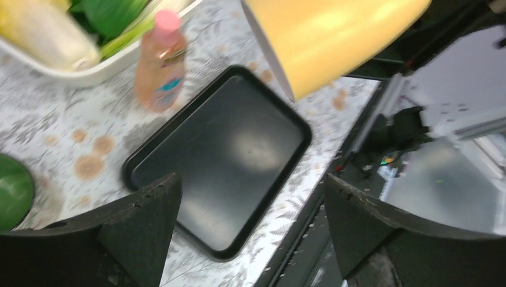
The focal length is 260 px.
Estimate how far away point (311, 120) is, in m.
0.612
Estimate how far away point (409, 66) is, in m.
0.228
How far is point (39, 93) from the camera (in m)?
0.409
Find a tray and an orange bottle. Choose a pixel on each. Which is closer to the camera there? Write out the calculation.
Tray: pixel (233, 143), depth ≈ 51.2 cm
Orange bottle: pixel (160, 72), depth ≈ 35.6 cm
Comparison: 35.6 < 51.2
Closer to the camera: orange bottle
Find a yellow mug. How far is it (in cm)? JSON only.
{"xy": [320, 36], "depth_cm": 14.5}
